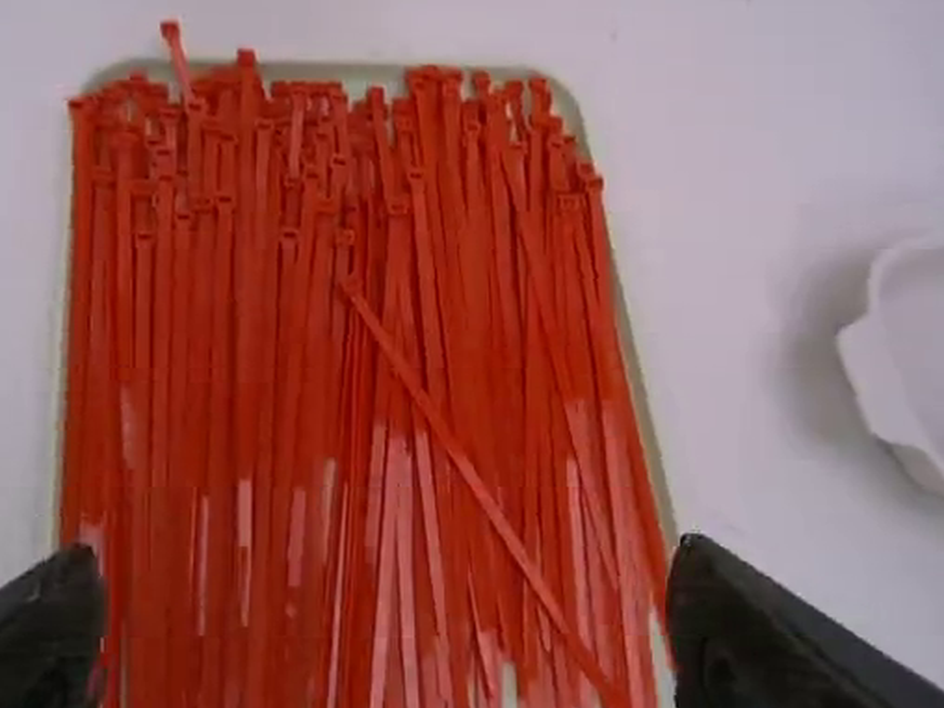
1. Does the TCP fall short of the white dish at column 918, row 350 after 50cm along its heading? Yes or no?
no
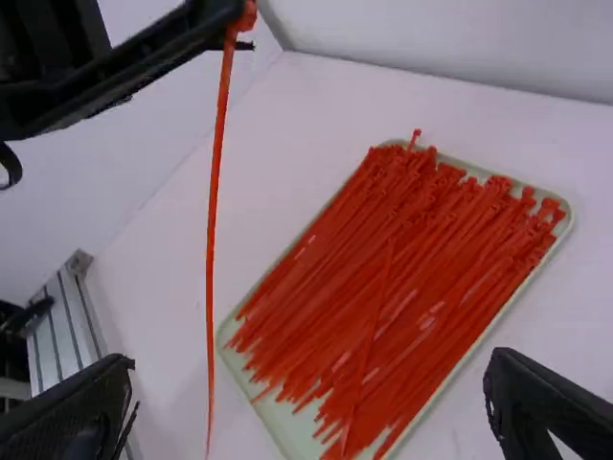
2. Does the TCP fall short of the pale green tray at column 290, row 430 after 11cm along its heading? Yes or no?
yes
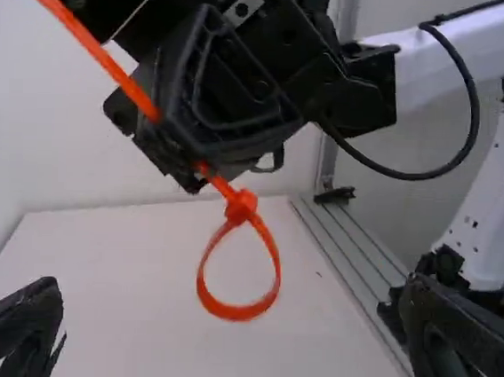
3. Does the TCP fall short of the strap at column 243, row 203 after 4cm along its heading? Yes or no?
no
